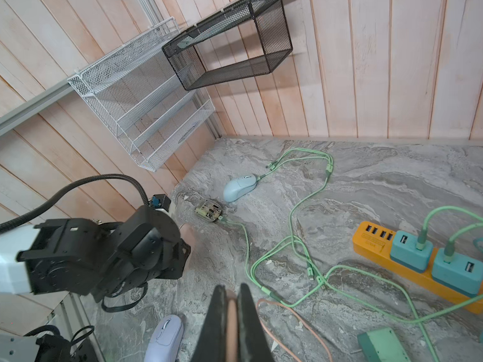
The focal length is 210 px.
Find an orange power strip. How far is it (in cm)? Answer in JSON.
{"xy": [372, 246], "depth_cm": 35.4}
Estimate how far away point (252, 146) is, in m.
0.78
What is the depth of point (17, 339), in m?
0.31
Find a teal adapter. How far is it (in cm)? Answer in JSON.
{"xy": [461, 274], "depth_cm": 25.2}
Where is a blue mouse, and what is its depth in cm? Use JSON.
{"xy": [241, 185], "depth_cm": 60.6}
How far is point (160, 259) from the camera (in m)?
0.30
